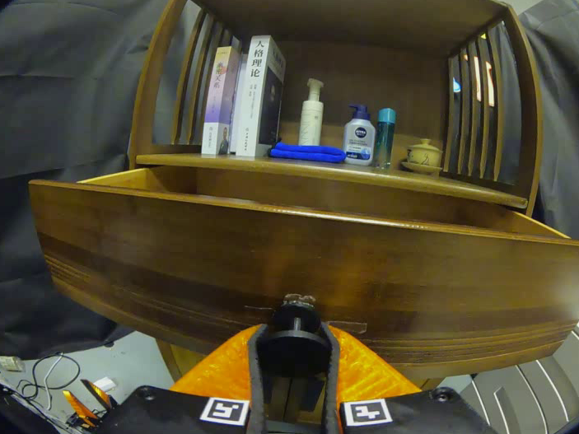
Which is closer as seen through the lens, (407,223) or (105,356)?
(407,223)

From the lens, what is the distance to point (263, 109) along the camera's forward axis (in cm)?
44.5

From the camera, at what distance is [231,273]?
155 mm

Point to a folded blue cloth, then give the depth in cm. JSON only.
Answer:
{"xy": [307, 153], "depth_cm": 47.1}

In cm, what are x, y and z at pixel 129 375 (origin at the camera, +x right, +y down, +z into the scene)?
(-59.5, 65.2, 68.5)

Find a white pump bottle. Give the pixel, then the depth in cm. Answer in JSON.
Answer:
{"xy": [310, 114], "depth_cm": 51.3}

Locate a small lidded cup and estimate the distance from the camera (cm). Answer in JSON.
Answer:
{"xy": [424, 156], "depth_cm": 49.2}

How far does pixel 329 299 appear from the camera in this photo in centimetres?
15.3

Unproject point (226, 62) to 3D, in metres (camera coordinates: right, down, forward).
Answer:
(-0.117, -0.321, 0.403)

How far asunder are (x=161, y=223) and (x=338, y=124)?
55.8 centimetres

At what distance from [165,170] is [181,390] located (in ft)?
1.188

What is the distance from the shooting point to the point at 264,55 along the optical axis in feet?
1.296

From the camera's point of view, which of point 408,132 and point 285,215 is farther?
point 408,132

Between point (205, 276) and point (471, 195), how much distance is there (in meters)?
0.294

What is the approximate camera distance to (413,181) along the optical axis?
275 mm

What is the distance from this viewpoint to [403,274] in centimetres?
14.4

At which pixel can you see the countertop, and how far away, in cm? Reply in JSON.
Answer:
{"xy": [229, 161], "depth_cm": 31.2}

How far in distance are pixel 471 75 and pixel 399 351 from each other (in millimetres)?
579

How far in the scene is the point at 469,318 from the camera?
14.8 centimetres

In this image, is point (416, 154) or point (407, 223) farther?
point (416, 154)

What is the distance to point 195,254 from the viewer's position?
155 mm

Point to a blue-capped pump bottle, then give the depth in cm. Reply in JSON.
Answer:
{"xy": [359, 136], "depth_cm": 49.6}
